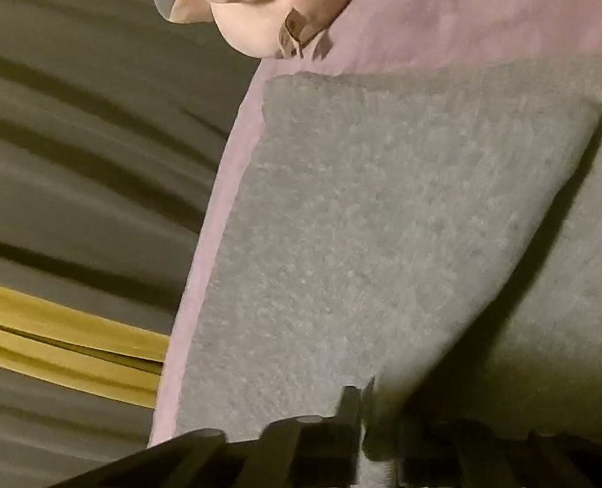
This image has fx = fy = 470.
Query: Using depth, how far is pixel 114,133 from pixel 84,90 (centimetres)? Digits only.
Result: 15.0
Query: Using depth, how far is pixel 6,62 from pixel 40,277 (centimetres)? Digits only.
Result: 58.8
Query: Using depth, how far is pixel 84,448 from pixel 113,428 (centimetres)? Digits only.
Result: 12.4
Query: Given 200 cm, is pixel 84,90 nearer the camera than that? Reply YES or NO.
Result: YES
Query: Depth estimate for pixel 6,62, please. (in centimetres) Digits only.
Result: 99.0
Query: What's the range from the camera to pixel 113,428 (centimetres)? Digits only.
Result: 122.8
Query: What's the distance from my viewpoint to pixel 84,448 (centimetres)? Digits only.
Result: 119.4
